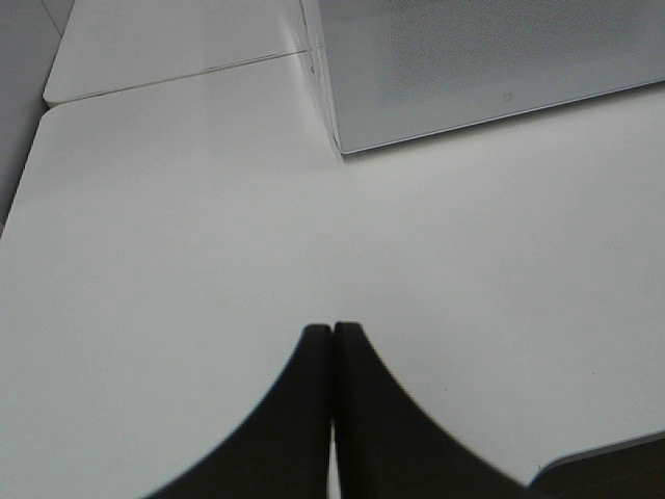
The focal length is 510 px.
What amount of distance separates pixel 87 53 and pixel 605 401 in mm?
812

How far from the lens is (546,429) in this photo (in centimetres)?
34.2

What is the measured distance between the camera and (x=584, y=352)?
37.2 centimetres

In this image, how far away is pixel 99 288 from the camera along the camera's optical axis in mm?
477

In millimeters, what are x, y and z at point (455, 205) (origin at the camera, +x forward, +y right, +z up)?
(483, 118, 20)

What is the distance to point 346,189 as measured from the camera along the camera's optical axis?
51.9 centimetres

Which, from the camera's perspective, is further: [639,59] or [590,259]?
[639,59]

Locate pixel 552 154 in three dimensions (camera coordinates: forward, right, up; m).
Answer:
(0.509, 0.218, 0.071)

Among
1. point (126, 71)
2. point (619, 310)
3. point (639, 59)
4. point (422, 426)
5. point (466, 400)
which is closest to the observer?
point (422, 426)

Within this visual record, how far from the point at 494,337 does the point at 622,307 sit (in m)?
0.100

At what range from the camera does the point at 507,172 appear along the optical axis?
50.2 centimetres

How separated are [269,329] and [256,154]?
0.230m

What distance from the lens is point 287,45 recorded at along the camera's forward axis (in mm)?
729

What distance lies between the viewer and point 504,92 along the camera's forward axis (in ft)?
1.669

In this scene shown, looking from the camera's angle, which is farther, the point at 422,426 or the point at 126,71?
the point at 126,71

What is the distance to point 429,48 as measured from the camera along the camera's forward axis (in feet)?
1.489

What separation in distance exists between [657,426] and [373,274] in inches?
8.80

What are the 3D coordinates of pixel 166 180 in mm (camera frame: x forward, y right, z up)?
(569, -181, 51)

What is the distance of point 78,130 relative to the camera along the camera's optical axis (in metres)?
0.658

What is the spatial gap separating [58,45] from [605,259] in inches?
32.79

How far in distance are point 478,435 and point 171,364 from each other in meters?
0.237

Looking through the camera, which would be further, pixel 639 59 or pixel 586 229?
pixel 639 59

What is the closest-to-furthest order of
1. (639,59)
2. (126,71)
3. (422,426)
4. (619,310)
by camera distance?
(422,426)
(619,310)
(639,59)
(126,71)
